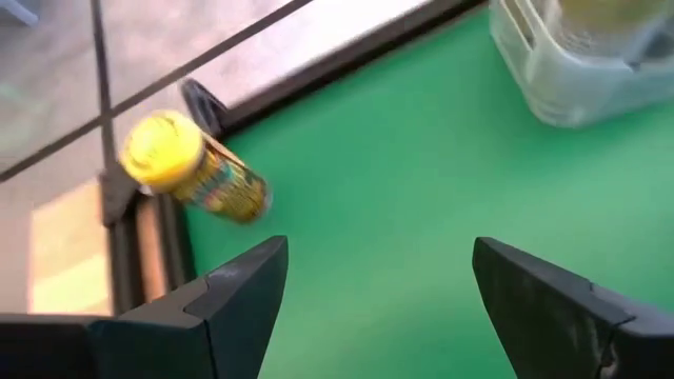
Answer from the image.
Q1. Tell me how to nudge the arm so it's aiming right at the black frame rail at pixel (315, 73).
A1. That's 3.4 cm left and 5.2 cm up.

Q2. Please estimate how far the yellow-topped spice jar at pixel (195, 167) lies ahead of the gripper tips along its pointing axis.
A2. Looks like 10.9 cm.

Q3. Which way is the yellow-topped spice jar at pixel (195, 167) from the gripper, left or right?
A3. For the yellow-topped spice jar at pixel (195, 167), it's left.

Q4. After a 45 cm push forward along its pointing axis, is the end effector still shy of the black frame rail at pixel (315, 73)? Write 1 for yes and 0 for no.
A4. 0

